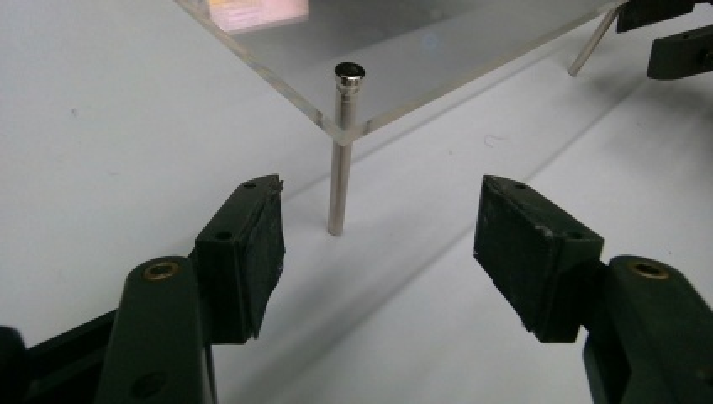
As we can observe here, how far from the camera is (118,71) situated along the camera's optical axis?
161 millimetres

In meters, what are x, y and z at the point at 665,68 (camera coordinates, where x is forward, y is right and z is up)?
(0.196, 0.167, 0.073)

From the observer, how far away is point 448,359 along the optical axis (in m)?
0.128

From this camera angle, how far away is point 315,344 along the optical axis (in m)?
0.121

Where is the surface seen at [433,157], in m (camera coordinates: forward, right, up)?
(0.177, 0.037, 0.022)

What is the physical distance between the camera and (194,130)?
0.505 feet

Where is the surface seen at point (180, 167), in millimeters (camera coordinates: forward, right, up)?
(144, -69, 14)

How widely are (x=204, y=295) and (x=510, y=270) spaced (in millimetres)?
68

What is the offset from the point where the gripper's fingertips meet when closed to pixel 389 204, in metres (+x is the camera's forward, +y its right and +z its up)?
(0.043, 0.004, 0.007)

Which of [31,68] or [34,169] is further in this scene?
[31,68]

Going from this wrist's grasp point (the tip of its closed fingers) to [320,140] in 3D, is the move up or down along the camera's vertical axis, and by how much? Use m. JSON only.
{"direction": "up", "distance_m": 0.036}

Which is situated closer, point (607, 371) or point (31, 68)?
point (607, 371)

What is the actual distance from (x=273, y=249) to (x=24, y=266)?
8.7cm

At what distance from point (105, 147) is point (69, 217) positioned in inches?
1.24

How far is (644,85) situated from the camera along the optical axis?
0.265 metres

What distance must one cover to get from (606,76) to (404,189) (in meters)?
0.202

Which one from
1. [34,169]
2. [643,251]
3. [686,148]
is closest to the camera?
[34,169]

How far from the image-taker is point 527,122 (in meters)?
0.209

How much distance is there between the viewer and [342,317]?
12.7 centimetres

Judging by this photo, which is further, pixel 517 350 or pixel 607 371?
pixel 517 350

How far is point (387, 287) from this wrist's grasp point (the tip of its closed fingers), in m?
0.034

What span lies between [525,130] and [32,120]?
229mm

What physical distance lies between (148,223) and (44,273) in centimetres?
3.2

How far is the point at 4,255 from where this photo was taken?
0.114 metres

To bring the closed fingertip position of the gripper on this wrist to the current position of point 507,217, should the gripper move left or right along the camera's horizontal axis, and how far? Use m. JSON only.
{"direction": "right", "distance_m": 0.026}

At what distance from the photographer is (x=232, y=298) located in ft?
0.236

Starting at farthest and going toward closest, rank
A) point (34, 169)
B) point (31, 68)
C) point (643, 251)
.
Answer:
point (643, 251), point (31, 68), point (34, 169)
